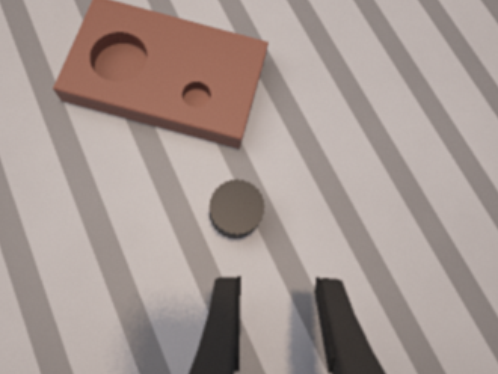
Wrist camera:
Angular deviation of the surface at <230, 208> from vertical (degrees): 90
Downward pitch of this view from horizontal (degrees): 75
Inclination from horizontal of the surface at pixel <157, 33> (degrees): 0
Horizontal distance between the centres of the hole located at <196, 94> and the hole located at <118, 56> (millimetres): 33
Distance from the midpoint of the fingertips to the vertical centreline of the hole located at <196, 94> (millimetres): 74
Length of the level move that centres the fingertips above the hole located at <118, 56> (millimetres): 100
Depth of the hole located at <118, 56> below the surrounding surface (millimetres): 8
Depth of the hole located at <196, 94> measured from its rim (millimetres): 6
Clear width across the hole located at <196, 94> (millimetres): 11
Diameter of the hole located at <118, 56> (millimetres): 21
